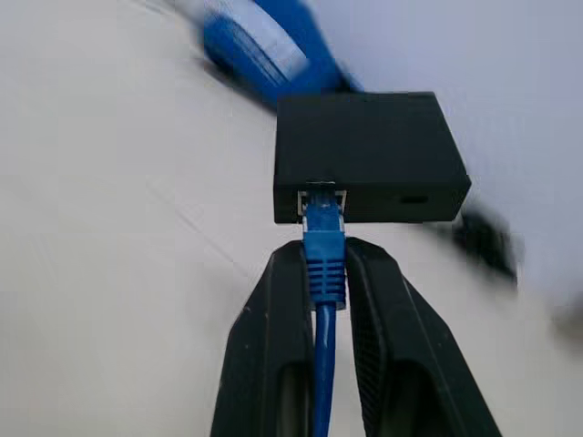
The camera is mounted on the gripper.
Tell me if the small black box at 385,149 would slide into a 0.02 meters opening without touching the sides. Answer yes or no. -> No
